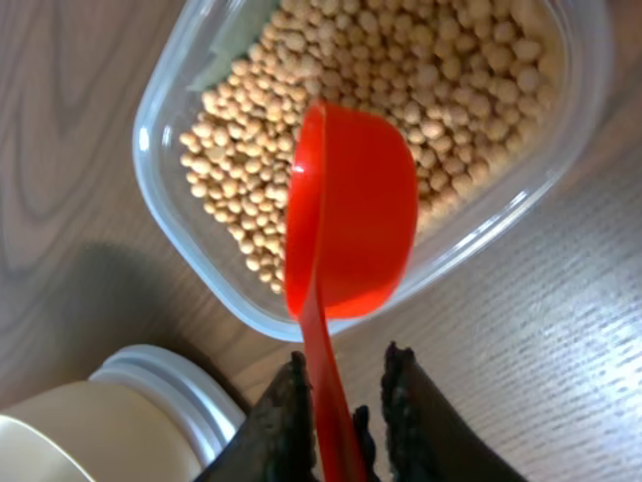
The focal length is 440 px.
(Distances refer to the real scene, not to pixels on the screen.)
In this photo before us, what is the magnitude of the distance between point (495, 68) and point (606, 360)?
142mm

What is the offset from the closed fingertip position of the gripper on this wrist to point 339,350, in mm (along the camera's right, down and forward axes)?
(8, 30, 162)

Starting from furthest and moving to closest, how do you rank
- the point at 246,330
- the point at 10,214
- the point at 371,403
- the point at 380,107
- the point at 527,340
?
the point at 10,214
the point at 246,330
the point at 371,403
the point at 527,340
the point at 380,107

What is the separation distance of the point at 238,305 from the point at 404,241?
84 millimetres

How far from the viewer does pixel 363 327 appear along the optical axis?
243mm

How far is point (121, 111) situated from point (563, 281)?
26.7 cm

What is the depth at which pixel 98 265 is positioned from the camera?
34.1 centimetres

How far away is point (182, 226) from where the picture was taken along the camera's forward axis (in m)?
0.183

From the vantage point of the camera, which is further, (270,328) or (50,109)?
(50,109)

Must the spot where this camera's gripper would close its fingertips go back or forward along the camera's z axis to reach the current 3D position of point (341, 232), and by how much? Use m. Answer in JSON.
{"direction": "forward", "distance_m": 0.020}

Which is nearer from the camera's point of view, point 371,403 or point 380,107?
point 380,107

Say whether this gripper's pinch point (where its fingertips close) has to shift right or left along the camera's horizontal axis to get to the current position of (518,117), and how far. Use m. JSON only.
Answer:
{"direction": "right", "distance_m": 0.057}

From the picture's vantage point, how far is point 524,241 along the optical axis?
7.38 inches

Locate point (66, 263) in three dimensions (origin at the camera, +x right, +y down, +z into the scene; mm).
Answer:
(-208, 18, 360)

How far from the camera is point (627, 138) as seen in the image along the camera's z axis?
6.23 inches

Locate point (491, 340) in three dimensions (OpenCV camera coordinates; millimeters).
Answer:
(84, 49, 210)

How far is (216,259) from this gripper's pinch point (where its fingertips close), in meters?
0.103

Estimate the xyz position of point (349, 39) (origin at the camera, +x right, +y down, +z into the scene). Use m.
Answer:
(0.010, -0.070, 0.150)

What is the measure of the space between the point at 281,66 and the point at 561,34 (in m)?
0.095

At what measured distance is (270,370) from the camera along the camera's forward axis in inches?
11.36

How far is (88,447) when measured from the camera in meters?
0.238

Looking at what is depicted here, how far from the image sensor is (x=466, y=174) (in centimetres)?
14.5

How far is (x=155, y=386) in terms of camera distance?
296 millimetres

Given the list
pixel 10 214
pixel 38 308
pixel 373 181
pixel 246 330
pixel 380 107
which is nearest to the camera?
pixel 373 181

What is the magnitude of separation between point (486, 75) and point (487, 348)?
0.136 metres
